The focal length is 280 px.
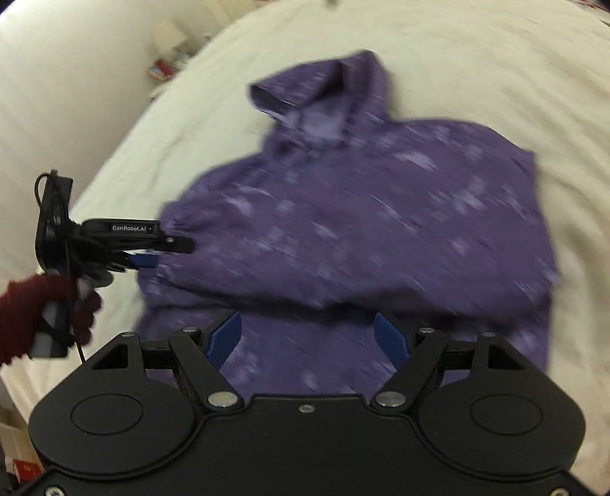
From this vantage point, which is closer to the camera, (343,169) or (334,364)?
(334,364)

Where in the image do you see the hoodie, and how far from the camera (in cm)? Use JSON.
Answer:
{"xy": [362, 214], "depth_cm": 24.9}

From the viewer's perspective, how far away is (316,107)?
364 millimetres

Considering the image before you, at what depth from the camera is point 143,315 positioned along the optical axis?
11.92 inches

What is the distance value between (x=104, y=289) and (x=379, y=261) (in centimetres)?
44.5

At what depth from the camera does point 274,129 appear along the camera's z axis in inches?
14.88

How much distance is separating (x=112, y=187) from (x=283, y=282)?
1.992ft

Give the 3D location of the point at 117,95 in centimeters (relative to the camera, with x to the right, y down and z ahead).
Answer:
(-114.6, -96.8, 117.4)

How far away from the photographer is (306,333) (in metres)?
0.22

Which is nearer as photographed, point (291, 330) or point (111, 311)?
point (291, 330)

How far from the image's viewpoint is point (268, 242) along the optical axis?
0.901 feet

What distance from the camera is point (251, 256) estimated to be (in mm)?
272

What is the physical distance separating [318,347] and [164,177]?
1.457ft

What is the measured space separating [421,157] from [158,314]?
323 mm

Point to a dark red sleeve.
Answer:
[34, 301]

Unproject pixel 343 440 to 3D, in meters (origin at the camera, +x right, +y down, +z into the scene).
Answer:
(0.007, 0.036, 0.049)

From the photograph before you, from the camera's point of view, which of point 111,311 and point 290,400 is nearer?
point 290,400

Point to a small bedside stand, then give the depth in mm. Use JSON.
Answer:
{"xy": [154, 93], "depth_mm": 1345}

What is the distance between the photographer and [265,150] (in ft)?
1.19

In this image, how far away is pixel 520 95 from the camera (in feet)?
0.74
